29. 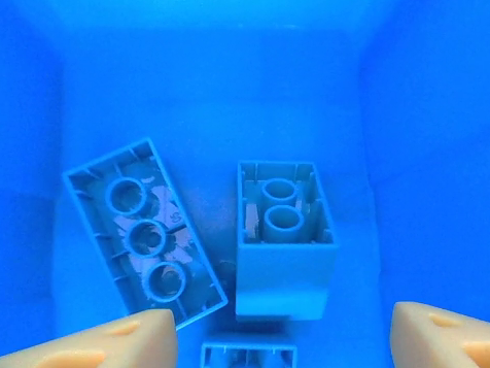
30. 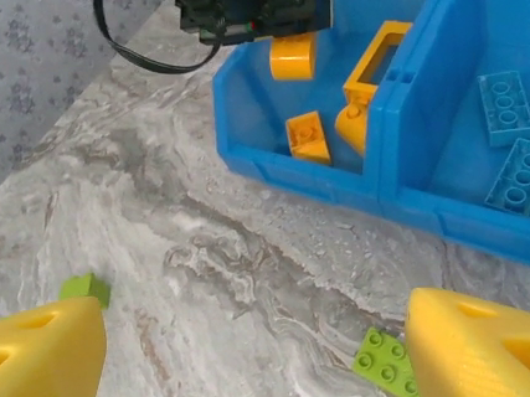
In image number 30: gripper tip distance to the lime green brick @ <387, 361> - 0.267 m
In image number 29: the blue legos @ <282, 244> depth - 0.126 m
